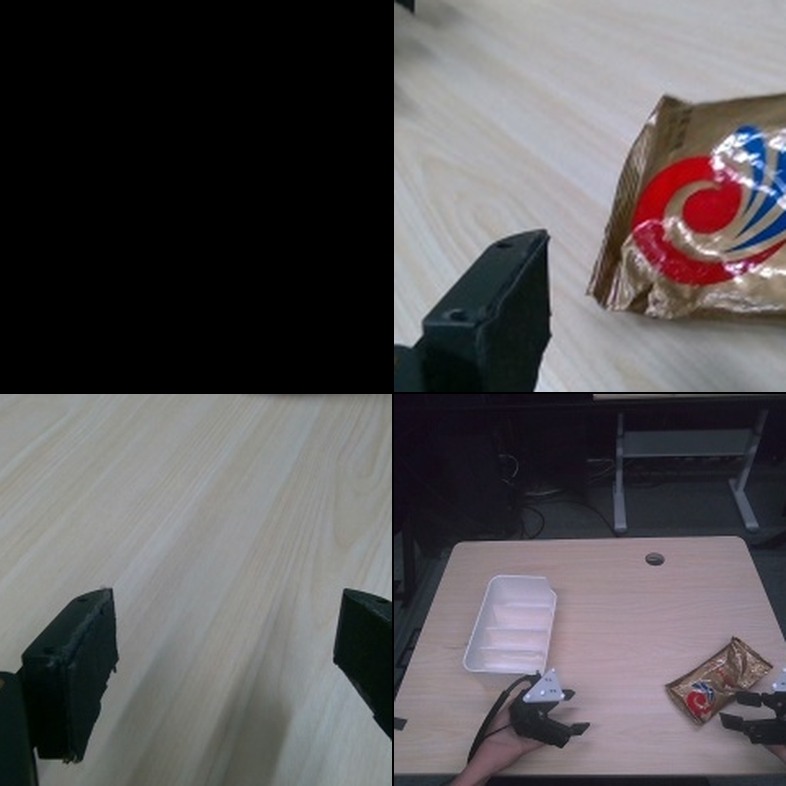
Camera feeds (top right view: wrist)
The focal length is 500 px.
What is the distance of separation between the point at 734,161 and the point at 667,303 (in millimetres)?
52

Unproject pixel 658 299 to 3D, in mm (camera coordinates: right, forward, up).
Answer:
(22, 157, -33)

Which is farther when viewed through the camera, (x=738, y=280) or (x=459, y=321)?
(x=738, y=280)

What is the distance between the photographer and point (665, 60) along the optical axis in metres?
0.243

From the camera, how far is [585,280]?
0.603 feet

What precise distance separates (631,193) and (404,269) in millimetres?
109

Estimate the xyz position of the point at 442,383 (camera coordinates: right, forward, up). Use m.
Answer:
(-0.020, 0.069, -0.026)

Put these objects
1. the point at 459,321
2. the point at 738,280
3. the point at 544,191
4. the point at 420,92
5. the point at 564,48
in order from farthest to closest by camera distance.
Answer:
the point at 420,92
the point at 564,48
the point at 544,191
the point at 738,280
the point at 459,321

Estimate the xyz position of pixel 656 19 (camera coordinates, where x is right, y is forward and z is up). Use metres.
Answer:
(0.036, 0.266, 0.093)

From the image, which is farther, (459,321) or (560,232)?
(560,232)

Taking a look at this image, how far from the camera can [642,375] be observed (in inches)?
6.08

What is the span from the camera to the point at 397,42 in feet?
1.154

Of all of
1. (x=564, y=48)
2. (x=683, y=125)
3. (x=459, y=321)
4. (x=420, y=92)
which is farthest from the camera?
(x=420, y=92)

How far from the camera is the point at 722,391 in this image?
14.2 cm

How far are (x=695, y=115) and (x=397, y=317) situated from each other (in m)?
0.142

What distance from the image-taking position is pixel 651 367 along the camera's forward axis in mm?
155

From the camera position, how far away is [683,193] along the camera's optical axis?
16.5 centimetres

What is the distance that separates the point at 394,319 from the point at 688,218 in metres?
0.127

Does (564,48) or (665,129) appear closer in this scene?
(665,129)

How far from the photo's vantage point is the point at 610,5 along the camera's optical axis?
0.289 meters

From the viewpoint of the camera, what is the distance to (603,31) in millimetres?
276

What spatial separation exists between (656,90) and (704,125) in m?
0.058

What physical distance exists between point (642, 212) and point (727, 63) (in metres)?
0.098
